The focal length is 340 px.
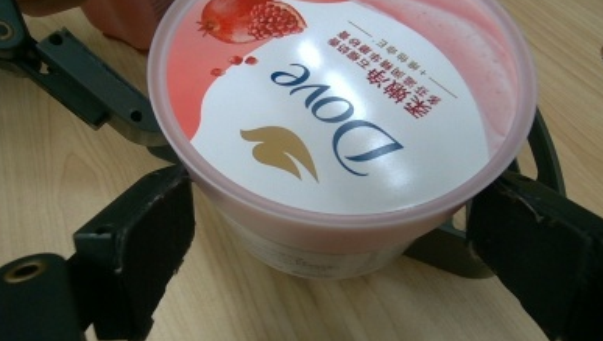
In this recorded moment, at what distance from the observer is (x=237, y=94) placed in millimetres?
72

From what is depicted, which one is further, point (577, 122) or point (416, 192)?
point (577, 122)

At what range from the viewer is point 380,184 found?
6.2 centimetres

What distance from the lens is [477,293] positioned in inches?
6.66

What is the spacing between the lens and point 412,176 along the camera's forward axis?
6.3 cm

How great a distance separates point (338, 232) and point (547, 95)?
0.251 meters

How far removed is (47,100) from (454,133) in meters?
0.259

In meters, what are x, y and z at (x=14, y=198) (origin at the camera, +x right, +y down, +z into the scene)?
(-0.162, 0.016, 0.188)

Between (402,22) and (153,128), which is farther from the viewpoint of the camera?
(153,128)

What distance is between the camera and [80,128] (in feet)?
0.699

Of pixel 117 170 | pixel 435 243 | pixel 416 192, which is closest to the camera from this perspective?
pixel 416 192

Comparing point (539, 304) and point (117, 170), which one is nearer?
point (539, 304)

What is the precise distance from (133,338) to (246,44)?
0.065m

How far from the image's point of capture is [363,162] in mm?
64

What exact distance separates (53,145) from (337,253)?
0.211 m

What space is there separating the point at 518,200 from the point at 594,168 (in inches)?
7.45

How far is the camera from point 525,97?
7.2 centimetres

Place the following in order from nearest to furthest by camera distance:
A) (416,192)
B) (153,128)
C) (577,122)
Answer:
(416,192)
(153,128)
(577,122)

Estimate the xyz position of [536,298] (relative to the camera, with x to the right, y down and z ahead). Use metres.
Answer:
(0.049, 0.027, 0.071)

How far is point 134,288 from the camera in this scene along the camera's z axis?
0.062m

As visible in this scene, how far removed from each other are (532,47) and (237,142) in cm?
29.0

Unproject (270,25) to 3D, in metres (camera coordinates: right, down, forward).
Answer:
(-0.007, -0.034, 0.079)

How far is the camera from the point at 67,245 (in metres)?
0.175
